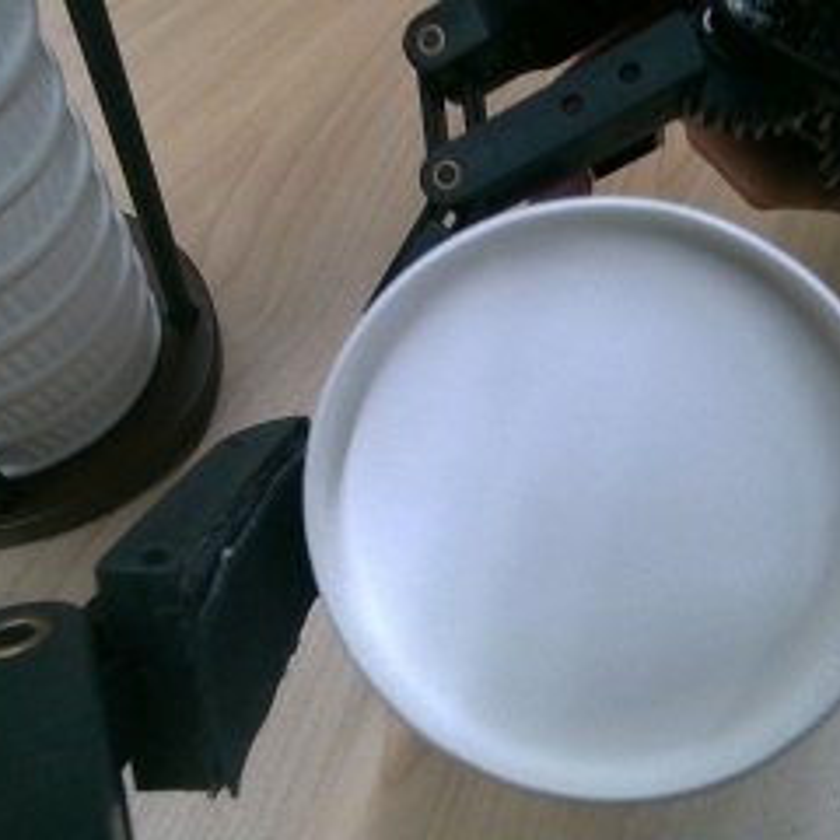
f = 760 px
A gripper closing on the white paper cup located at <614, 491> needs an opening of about 6.1 centimeters.
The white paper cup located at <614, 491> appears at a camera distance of 7.8 centimeters.
